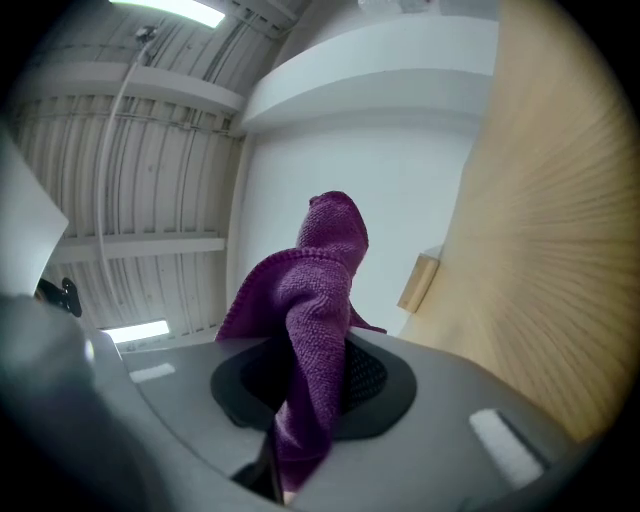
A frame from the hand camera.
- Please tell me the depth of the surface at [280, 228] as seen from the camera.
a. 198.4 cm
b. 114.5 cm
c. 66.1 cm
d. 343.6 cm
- b
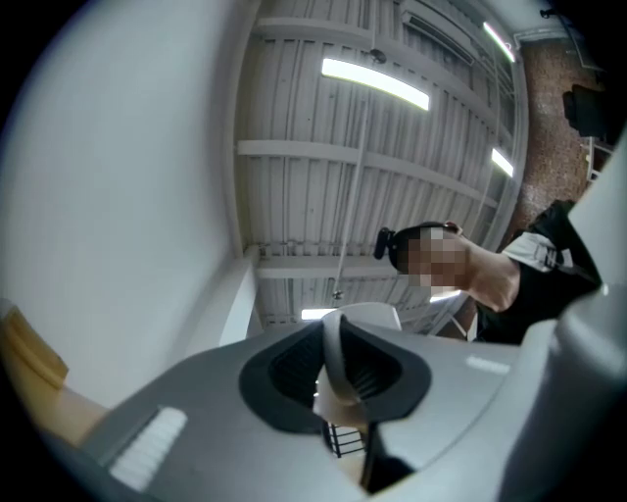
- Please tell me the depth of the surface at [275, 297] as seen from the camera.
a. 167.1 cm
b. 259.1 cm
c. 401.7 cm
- b
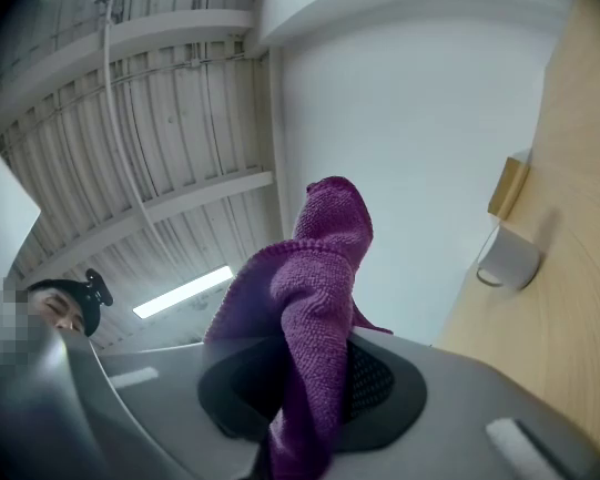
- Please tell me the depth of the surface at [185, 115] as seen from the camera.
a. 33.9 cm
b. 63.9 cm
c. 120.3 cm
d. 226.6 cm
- c
